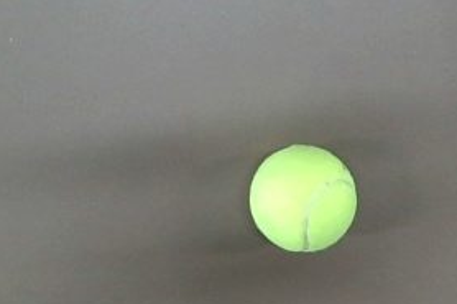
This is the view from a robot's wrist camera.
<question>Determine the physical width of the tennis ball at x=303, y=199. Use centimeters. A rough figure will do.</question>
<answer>roughly 7 cm</answer>
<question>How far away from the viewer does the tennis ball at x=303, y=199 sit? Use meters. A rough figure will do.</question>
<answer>Close to 0.37 m.</answer>
